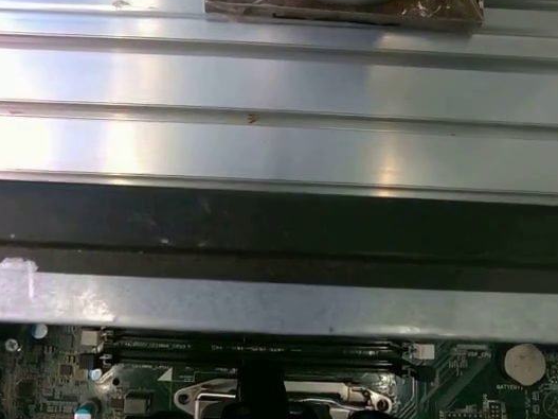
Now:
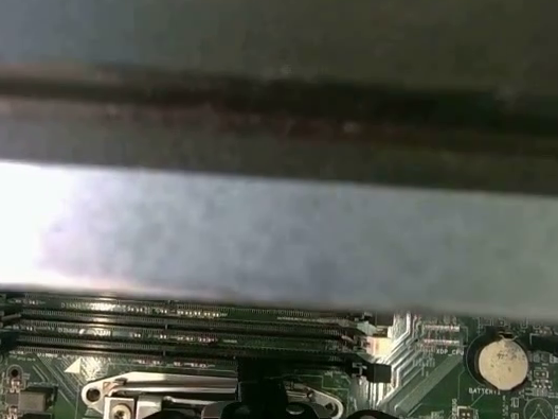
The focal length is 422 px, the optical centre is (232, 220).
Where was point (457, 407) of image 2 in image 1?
[487, 401]
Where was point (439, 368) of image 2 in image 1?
[471, 369]
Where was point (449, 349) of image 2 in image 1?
[478, 352]
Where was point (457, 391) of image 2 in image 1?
[487, 388]
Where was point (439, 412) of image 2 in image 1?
[472, 405]
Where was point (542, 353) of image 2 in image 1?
[557, 354]
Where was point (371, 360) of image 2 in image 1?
[417, 363]
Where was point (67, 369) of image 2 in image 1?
[160, 378]
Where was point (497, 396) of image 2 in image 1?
[520, 391]
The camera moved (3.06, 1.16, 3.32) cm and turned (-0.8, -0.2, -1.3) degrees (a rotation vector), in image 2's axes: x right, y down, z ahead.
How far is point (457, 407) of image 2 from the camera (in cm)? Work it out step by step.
Same point in image 1: (487, 401)
Lens distortion: small
With the camera's turn undone = (487, 401) rotated by (0.8, 0.2, 1.3) degrees = (483, 400)
Shift in x = 483 − 457 = 26 px
Pixels from centre = 483 − 232 = 251 px
Depth = (focal length × move right − pixels from centre × move ahead) ÷ shift = (422 × 3.06 − 251 × 3.32) ÷ 26 = (1291.32 − 833.32) ÷ 26 = 458 ÷ 26 = 17.6 cm
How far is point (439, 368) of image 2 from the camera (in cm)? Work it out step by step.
Same point in image 1: (471, 369)
Lens distortion: small
With the camera's turn undone = (471, 369) rotated by (0.8, 0.2, 1.3) degrees = (468, 368)
Shift in x = 468 − 439 = 29 px
Pixels from centre = 468 − 232 = 236 px
Depth = (focal length × move right − pixels from centre × move ahead) ÷ shift = (422 × 3.06 − 236 × 3.32) ÷ 29 = (1291.32 − 783.52) ÷ 29 = 507.8 ÷ 29 = 17.5 cm
